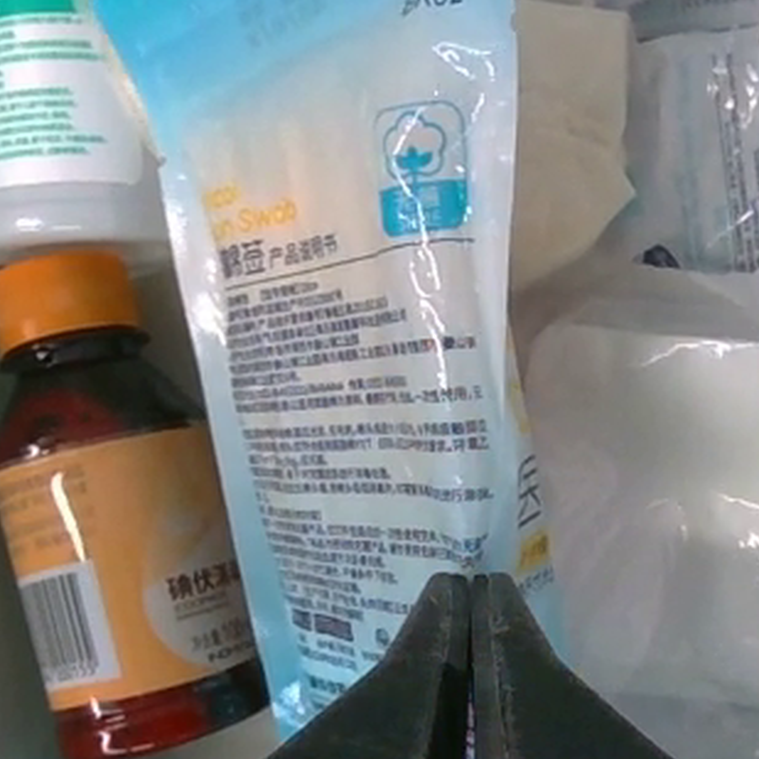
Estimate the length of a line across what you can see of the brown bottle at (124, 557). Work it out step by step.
Real size ~ 9.7 cm
Endpoints: (45, 257), (174, 744)
Apparent size = sqrt((174 - 45)**2 + (744 - 257)**2) = 504 px
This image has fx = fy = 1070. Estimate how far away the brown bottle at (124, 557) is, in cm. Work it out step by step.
Distance from the camera = focal length * real size / apparent size = 1070 * 9.7 / 504 = 20.6 cm
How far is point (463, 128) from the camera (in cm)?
13.9
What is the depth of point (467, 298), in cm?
14.2
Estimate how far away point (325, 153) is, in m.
0.151
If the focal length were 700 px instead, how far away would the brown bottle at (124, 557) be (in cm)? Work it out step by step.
Distance from the camera = focal length * real size / apparent size = 700 * 9.7 / 504 = 13.5 cm
